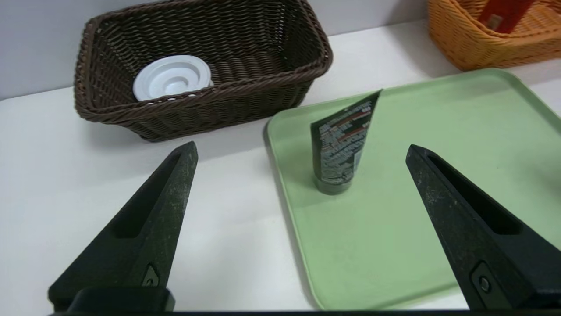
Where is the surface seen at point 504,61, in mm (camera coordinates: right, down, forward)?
(343, -151, 426)

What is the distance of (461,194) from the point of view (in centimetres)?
9.3

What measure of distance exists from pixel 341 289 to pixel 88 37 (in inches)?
16.92

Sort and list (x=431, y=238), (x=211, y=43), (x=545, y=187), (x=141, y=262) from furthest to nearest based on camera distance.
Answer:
1. (x=211, y=43)
2. (x=545, y=187)
3. (x=431, y=238)
4. (x=141, y=262)

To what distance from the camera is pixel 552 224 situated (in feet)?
1.007

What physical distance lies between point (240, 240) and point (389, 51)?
0.397 meters

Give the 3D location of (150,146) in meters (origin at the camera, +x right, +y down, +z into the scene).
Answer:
(-0.181, -0.019, 0.394)

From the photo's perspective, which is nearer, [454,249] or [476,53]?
[454,249]

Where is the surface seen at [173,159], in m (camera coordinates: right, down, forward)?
(-0.040, 0.000, 0.105)

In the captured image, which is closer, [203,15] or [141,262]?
[141,262]

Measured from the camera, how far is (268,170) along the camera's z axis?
1.194ft

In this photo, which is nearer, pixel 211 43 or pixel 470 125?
pixel 470 125

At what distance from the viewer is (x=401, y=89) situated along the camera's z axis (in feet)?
1.372

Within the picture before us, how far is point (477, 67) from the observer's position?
42.6cm

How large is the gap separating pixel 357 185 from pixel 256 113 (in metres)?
0.165

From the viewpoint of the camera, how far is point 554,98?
1.332ft

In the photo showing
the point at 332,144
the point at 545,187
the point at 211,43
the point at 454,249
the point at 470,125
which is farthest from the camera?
the point at 211,43

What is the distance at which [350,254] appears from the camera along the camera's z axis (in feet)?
0.987

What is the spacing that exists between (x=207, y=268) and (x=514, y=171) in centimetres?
38.2

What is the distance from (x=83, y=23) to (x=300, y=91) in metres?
0.326

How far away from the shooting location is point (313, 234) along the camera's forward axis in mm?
314

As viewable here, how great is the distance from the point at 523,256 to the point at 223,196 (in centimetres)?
30.8

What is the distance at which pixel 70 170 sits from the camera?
1.239 feet
